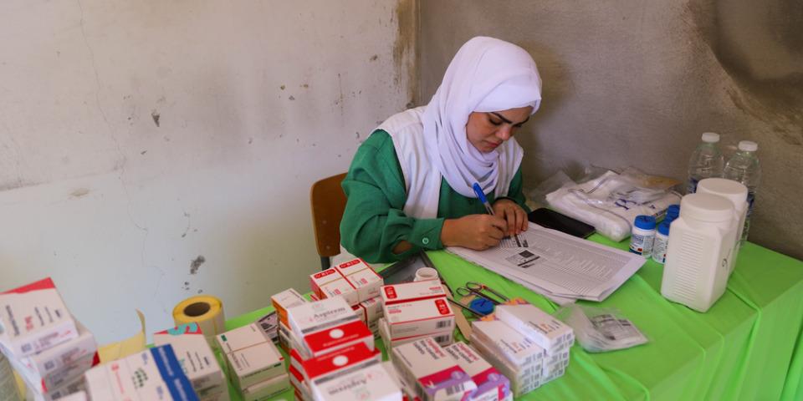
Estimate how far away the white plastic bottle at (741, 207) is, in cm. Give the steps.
Edges: (698, 182), (733, 268)
True span ≈ 21.0 cm
Span in pixels = sqrt((733 - 698)^2 + (268 - 182)^2) = 93 px
Focal length ≈ 520 px
Distance from the camera = focal length * true span / span in pixels = 520 * 21.0 / 93 = 117.4 cm
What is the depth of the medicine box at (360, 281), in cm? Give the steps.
Edges: (349, 260), (376, 297)
True span ≈ 8.8 cm
Span in pixels = sqrt((376 - 349)^2 + (297 - 260)^2) = 46 px
Distance from the camera = focal length * true span / span in pixels = 520 * 8.8 / 46 = 99.5 cm
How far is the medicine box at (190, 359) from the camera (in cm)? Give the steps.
Edges: (172, 333), (229, 400)
True span ≈ 13.7 cm
Span in pixels = sqrt((229 - 172)^2 + (400 - 333)^2) = 88 px
Distance from the camera = focal length * true span / span in pixels = 520 * 13.7 / 88 = 81.0 cm
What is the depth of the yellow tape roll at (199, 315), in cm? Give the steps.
Edges: (172, 318), (225, 318)
True span ≈ 9.9 cm
Span in pixels = 225 - 172 = 53 px
Distance from the camera = focal length * true span / span in pixels = 520 * 9.9 / 53 = 97.1 cm
